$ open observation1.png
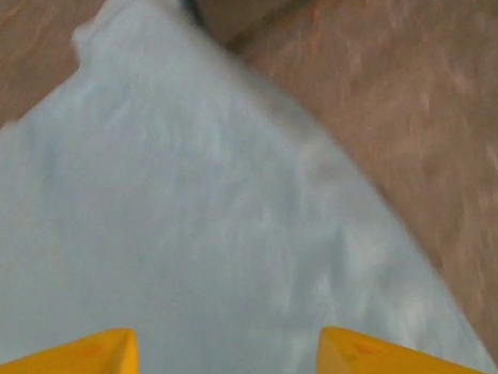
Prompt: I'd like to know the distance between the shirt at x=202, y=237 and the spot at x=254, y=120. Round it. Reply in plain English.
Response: Measured point to point, the shirt at x=202, y=237 and the spot at x=254, y=120 are 7 cm apart.

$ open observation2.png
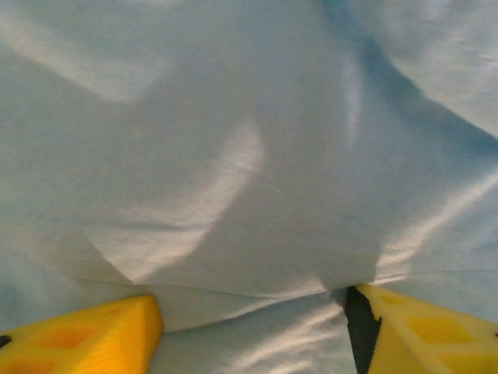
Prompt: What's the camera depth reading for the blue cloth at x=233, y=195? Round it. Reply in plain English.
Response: The depth at the blue cloth at x=233, y=195 is 9 cm.

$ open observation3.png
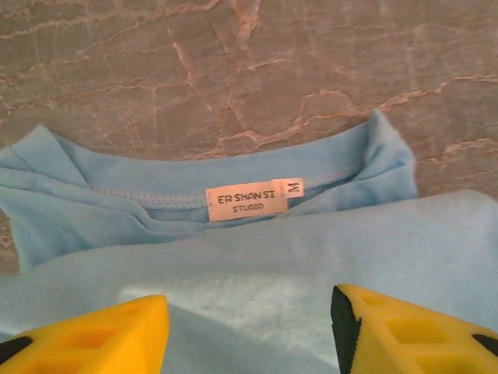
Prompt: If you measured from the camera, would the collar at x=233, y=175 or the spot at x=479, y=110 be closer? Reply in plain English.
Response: Of the collar at x=233, y=175 and the spot at x=479, y=110, nearest the camera position is the collar at x=233, y=175.

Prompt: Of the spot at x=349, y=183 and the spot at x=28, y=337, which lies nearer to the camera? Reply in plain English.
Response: The spot at x=349, y=183 and the spot at x=28, y=337 differ in depth, and the closer of them is the spot at x=28, y=337.

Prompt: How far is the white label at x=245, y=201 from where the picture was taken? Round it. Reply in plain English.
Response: Seen from the camera, the white label at x=245, y=201 lies at a depth of 15 cm.

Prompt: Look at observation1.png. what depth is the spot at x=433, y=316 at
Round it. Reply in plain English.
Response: The camera is separated from the spot at x=433, y=316 by 21 cm.

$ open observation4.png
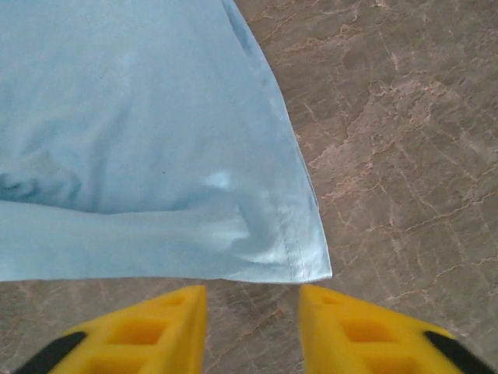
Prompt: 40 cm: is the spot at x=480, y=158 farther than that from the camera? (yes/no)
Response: No.

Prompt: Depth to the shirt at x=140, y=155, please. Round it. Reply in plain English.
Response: The depth of the shirt at x=140, y=155 is 19 cm.

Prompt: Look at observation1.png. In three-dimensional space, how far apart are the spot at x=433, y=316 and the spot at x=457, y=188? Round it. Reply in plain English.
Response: The direct distance between the spot at x=433, y=316 and the spot at x=457, y=188 works out to 6 cm.

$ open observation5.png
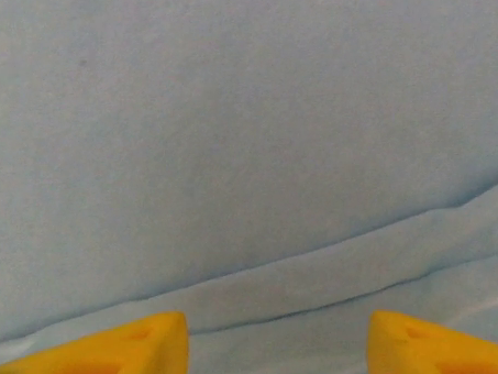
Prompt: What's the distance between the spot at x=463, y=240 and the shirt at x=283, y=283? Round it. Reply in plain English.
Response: Straight-line distance, the spot at x=463, y=240 to the shirt at x=283, y=283: 5 cm.

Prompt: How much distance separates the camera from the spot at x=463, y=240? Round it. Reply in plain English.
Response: Measured from the camera, the spot at x=463, y=240 is 11 cm away.

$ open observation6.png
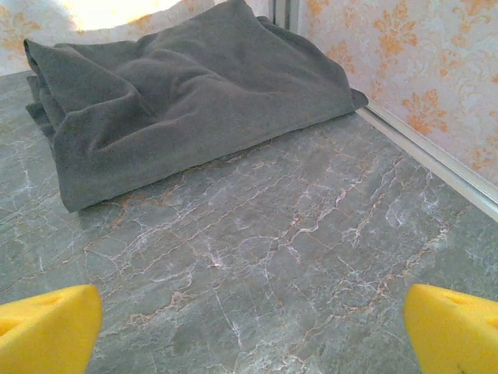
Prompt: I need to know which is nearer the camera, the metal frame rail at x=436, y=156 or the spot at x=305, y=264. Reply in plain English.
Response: In the comparison between the metal frame rail at x=436, y=156 and the spot at x=305, y=264, the closer to the camera is the spot at x=305, y=264.

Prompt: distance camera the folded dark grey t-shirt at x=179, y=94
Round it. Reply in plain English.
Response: From the lens, the folded dark grey t-shirt at x=179, y=94 is about 25 cm away.

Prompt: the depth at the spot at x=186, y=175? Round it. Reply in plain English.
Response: The camera sees the spot at x=186, y=175 at a depth of 23 cm.

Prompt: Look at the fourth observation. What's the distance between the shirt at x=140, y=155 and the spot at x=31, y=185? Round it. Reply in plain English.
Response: The spot at x=31, y=185 lies at a distance from the shirt at x=140, y=155 of about 7 cm.

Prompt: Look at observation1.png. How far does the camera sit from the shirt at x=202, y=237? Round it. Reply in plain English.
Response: The camera sees the shirt at x=202, y=237 at a depth of 24 cm.

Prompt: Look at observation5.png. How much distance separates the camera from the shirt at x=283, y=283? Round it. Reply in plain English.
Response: Relative to the camera, the shirt at x=283, y=283 sits at a depth of 11 cm.

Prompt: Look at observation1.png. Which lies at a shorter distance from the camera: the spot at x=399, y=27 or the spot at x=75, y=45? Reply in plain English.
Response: Comparing the spot at x=399, y=27 with the spot at x=75, y=45, the nearer to the camera is the spot at x=399, y=27.

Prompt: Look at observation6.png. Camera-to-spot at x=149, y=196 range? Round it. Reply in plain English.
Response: Along the camera's viewing axis, the spot at x=149, y=196 is 21 cm out.

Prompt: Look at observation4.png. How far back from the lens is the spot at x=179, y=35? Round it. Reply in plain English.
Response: By my estimate, the spot at x=179, y=35 is 20 cm from the camera.

